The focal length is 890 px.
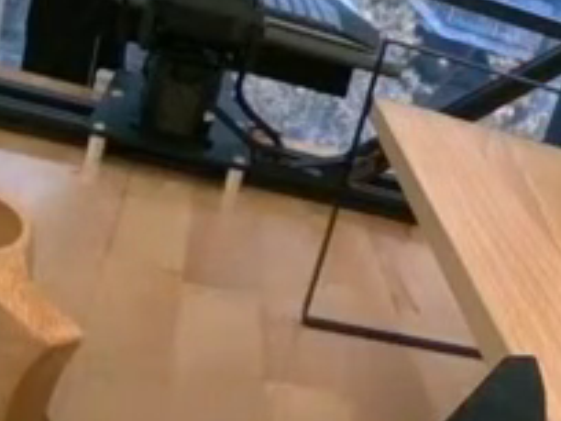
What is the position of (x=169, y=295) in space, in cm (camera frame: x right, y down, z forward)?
(-6.2, 5.1, 54.9)

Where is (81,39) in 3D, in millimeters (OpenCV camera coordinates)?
(-227, -201, 1135)

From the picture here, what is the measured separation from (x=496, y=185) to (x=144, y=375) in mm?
196

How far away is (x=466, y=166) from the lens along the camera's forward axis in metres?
0.424

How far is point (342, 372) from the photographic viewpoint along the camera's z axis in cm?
51.2

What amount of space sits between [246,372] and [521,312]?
247 millimetres

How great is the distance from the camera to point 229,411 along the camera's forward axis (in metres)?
0.445

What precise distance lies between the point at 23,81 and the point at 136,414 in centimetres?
48.5

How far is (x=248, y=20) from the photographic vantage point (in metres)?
0.722

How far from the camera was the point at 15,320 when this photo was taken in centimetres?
37.2

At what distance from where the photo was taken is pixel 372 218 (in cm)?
77.5

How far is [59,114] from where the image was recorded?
0.760 metres

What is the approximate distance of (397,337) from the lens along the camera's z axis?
0.570m

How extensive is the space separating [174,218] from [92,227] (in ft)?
0.216

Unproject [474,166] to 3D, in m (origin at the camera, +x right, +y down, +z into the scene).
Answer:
(0.095, -0.022, 0.430)

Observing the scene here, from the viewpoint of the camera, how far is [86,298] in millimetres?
521

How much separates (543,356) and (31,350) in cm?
21.2

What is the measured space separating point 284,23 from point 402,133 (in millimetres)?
751
